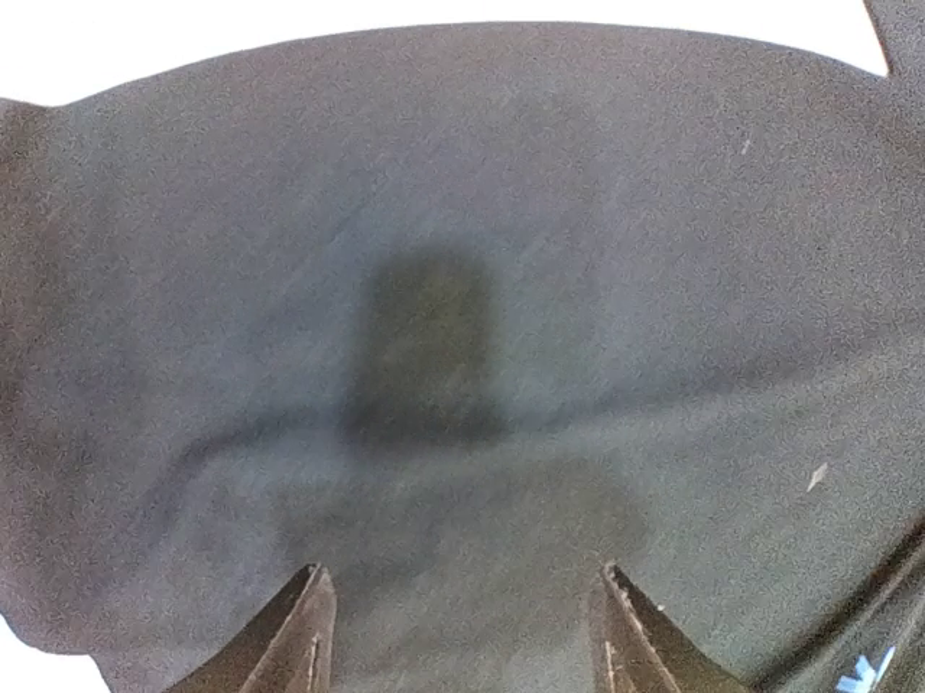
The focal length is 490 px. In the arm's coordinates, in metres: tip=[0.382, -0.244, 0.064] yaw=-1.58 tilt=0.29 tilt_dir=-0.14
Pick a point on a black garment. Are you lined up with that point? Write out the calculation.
Black garment: at (255, 381)
Spot straight below the gripper: (452, 466)
Error right in the image ~ -0.066 m
Error up in the image ~ 0.028 m
Image right, in the arm's axes = (cos(yaw), sin(yaw)) = (cos(-1.58), sin(-1.58)) = (-0.009, -1.000)
Image up, in the arm's axes = (-sin(yaw), cos(yaw)) = (1.000, -0.009)
Move = error right * image right + error up * image up = -0.066 * (-0.009, -1.000) + 0.028 * (1.000, -0.009) = (0.029, 0.066) m
Goal = tip + move = (0.382, -0.244) + (0.029, 0.066) = (0.411, -0.178) m
Distance to move = sqrt(0.029**2 + 0.066**2) = 0.072 m
Lined up (within 0.02 m)? 0.072 >= 0.02, so no
